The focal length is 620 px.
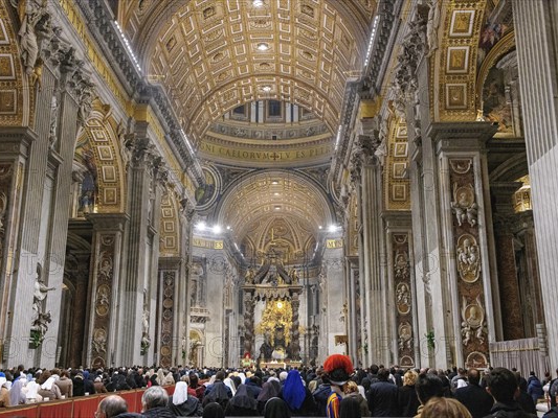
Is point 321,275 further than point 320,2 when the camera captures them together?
Yes

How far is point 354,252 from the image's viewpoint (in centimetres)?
2867

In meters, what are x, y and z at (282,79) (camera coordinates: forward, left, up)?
(30.79, -0.15, 6.37)

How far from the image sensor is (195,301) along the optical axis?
41728 mm

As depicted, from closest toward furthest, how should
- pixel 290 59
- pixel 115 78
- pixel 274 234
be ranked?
1. pixel 115 78
2. pixel 290 59
3. pixel 274 234

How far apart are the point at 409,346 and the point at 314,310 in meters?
33.6

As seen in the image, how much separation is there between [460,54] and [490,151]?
2.69 meters

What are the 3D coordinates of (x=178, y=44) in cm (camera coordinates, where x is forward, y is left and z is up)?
(2446, 394, 647)

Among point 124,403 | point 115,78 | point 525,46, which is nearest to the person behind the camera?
point 124,403

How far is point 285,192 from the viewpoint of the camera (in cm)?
4567

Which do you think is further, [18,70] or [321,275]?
[321,275]

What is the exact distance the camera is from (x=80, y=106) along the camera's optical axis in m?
14.9

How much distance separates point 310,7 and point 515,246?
41.3 ft

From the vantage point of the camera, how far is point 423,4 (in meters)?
12.6

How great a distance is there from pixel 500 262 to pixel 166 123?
13744 millimetres

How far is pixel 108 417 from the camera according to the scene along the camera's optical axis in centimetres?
336

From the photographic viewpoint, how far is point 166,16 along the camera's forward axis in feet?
70.8

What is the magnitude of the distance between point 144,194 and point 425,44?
11.1 m

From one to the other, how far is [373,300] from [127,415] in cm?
1636

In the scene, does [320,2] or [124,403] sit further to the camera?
[320,2]

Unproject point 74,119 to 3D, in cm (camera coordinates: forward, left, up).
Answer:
(1467, 482, 211)

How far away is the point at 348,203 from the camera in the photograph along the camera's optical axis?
92.6ft

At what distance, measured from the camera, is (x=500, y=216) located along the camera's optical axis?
47.8ft
